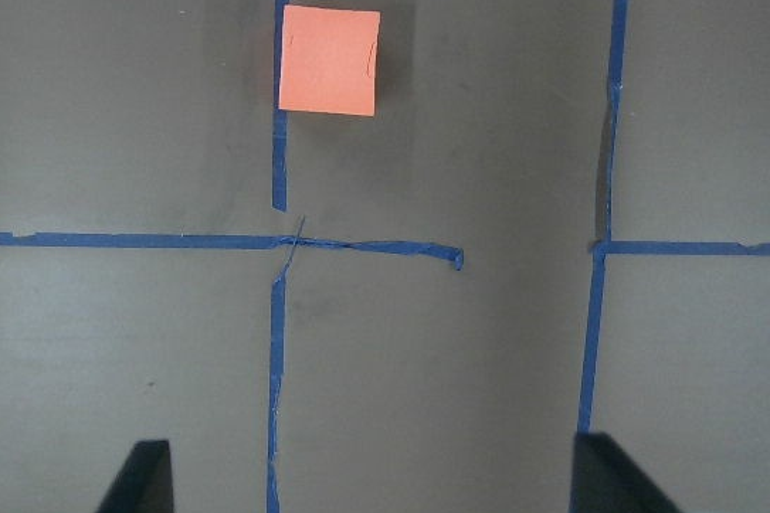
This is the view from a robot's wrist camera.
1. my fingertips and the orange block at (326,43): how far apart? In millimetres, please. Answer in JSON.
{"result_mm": 298}
